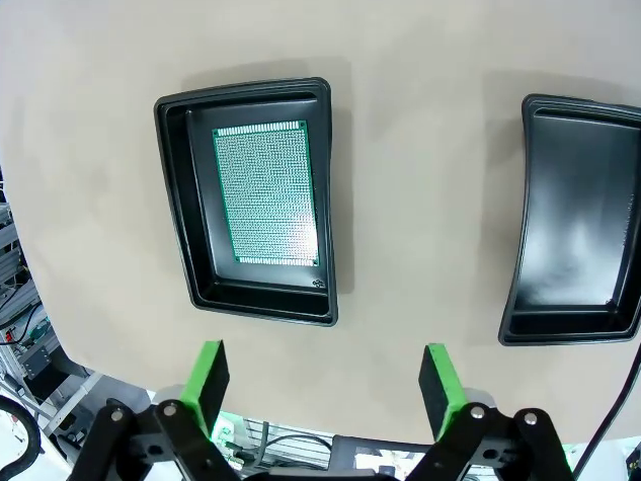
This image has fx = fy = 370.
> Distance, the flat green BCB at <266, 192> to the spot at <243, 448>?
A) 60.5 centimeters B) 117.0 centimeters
A) 60.5 centimeters
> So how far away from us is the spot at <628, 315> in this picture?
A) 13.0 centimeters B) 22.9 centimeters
B) 22.9 centimeters
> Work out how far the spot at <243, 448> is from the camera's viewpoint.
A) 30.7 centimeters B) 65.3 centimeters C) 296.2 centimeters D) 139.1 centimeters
B) 65.3 centimeters
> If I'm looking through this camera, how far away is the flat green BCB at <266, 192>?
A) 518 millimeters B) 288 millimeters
B) 288 millimeters
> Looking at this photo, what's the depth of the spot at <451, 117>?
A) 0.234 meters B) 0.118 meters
A) 0.234 meters
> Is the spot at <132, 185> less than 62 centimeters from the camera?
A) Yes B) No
A) Yes
